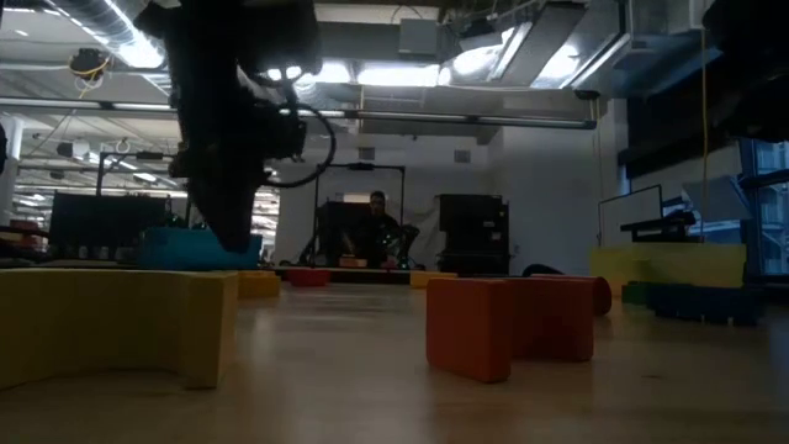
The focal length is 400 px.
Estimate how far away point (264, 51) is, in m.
0.332
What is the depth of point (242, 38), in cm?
32.6
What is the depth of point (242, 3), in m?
0.330
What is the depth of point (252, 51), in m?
0.332
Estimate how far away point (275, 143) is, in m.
0.304
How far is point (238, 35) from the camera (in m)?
0.325
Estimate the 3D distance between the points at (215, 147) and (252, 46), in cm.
10.5
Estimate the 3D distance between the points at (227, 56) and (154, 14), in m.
0.067
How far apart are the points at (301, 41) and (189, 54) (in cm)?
9.3
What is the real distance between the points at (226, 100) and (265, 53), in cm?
5.2
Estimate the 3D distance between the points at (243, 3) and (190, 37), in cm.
5.2
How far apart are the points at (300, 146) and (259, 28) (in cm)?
10.7
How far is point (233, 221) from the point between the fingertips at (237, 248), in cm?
3.8
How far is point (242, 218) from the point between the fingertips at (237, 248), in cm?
3.8
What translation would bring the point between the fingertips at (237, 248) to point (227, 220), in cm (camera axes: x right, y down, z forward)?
0.4, -2.7, -3.1
